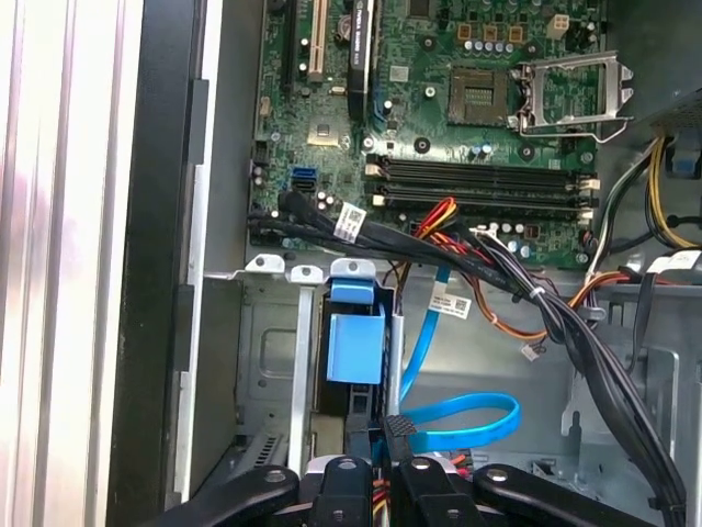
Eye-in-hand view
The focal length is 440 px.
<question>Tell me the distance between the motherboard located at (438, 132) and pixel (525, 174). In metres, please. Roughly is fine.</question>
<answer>Approximately 0.07 m.</answer>
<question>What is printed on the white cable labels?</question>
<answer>They have small square black-and-white codes and tiny dark print.</answer>
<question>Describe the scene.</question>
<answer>An open metal computer case holds a green circuit board at the top, with bundled dark and coloured cables running across the middle. Below the board are a light blue plastic part and a looped bright blue cable. Black gripper parts reach in from the bottom edge.</answer>
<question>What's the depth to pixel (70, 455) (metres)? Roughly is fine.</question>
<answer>0.33 m, roughly.</answer>
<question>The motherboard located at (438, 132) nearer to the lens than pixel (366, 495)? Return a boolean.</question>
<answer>False</answer>
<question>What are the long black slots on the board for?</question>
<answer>Holding memory modules.</answer>
